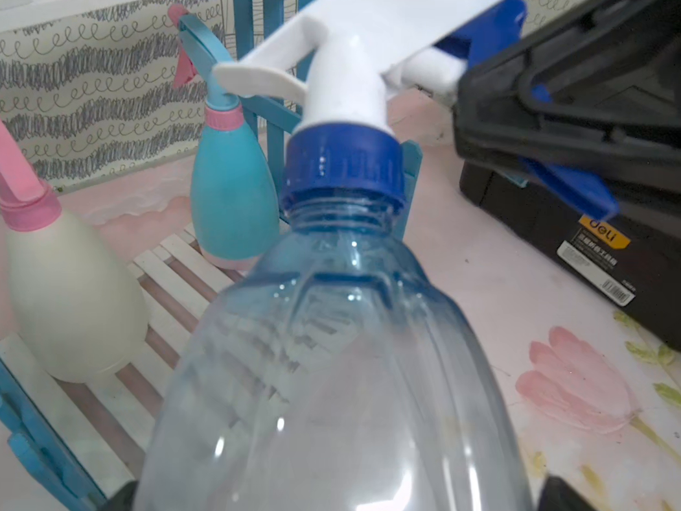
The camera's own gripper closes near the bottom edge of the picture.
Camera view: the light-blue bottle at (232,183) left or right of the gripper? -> left
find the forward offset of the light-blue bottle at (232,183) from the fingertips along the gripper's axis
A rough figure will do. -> around 12 in
